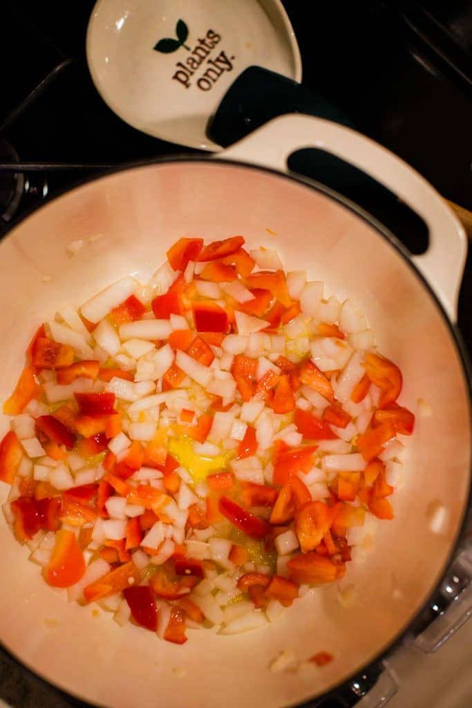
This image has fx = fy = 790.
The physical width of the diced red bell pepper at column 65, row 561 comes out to 1.7 cm.
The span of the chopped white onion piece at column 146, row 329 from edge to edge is 1.0 cm.
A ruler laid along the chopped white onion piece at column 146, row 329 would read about 2.7 cm.
